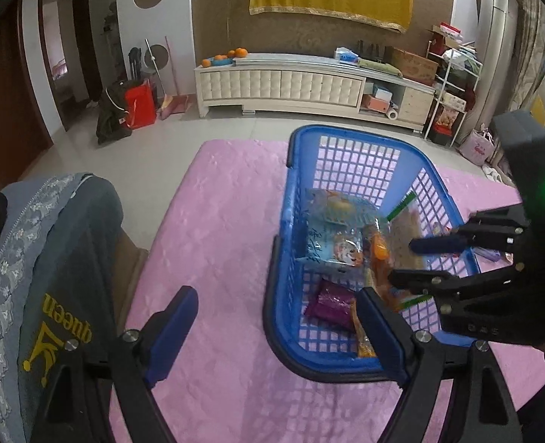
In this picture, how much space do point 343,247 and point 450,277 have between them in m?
0.117

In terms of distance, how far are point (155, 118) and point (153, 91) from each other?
254mm

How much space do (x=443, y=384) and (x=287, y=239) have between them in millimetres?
255

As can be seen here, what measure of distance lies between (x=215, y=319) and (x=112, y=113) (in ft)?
4.957

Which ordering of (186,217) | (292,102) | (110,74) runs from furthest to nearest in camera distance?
(110,74) → (292,102) → (186,217)

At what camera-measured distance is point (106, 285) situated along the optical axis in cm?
45.4

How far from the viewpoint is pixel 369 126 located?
130.1 centimetres

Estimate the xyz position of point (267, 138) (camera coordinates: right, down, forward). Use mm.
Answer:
(-27, -429, 1153)

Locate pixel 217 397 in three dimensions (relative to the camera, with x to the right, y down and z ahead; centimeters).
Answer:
(-5.2, 16.6, 17.1)

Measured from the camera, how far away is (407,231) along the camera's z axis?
0.218 m

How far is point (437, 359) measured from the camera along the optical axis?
0.193 feet

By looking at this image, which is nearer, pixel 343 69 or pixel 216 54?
pixel 343 69

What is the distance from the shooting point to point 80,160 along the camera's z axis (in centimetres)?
112.5

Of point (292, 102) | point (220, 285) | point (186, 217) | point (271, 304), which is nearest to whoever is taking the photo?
point (271, 304)

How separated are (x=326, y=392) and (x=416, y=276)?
135 millimetres

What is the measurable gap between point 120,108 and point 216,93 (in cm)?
62.3

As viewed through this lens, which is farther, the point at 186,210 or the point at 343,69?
the point at 343,69

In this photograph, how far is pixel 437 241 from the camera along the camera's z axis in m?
0.163

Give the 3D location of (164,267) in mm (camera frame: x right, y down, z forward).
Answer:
(-131, 55, 257)

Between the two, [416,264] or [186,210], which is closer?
[416,264]

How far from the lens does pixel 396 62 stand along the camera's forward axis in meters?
1.075

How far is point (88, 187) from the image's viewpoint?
413 millimetres

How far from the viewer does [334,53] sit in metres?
1.244
